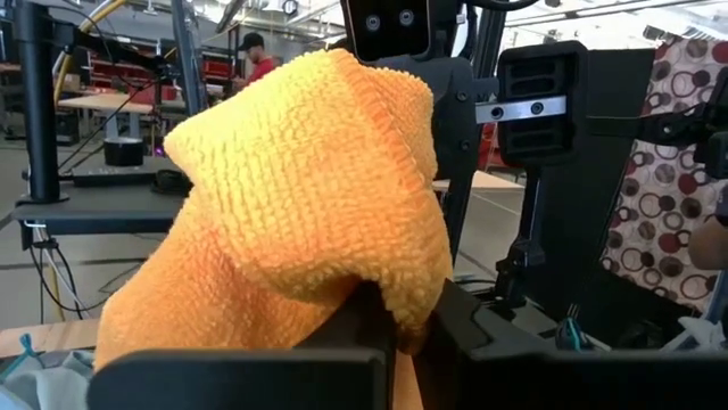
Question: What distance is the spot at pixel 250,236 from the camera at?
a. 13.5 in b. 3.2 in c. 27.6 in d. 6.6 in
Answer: b.

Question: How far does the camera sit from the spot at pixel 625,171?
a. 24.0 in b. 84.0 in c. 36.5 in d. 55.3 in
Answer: b.

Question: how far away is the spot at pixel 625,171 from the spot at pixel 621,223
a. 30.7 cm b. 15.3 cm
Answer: a.

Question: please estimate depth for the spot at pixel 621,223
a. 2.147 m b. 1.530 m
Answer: a.

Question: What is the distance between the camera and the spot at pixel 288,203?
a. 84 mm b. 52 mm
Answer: a.

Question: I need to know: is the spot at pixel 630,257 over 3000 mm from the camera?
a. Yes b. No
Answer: b.

